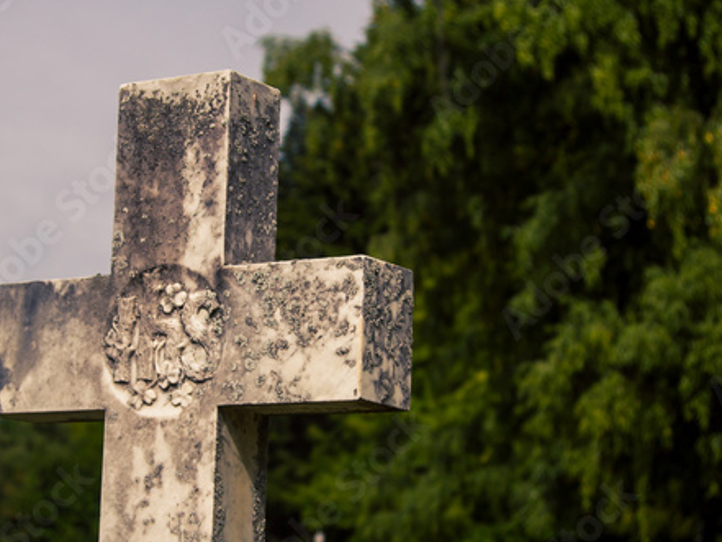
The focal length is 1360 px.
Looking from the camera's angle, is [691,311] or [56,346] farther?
[691,311]

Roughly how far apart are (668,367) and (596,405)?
980mm

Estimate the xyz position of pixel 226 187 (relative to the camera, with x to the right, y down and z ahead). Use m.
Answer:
(-0.43, -0.27, 4.32)

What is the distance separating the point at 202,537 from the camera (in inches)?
164

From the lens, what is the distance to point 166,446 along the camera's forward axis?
169 inches

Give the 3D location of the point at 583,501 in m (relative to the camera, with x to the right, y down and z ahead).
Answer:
(2.79, 2.89, 17.00)

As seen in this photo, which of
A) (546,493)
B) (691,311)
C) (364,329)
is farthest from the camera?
(546,493)

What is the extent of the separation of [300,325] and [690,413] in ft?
39.5

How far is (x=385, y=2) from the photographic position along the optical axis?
1954 cm

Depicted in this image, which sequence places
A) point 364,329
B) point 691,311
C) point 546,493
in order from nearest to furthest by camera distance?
point 364,329
point 691,311
point 546,493

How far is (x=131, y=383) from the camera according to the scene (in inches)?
174

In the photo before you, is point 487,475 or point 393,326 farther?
point 487,475

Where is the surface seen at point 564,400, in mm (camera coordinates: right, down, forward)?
(2405, 1531, 16028)

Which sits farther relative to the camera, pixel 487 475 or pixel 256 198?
pixel 487 475

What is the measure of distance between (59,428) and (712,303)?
48.0m

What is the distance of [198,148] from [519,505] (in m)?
16.5

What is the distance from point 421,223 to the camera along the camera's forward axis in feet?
63.6

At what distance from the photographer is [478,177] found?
62.6 ft

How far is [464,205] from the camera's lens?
62.4 ft

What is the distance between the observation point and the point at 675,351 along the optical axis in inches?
592

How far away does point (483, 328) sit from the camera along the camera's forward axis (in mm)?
19236

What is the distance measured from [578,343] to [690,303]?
4.50 ft

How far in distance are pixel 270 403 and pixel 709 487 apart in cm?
1321
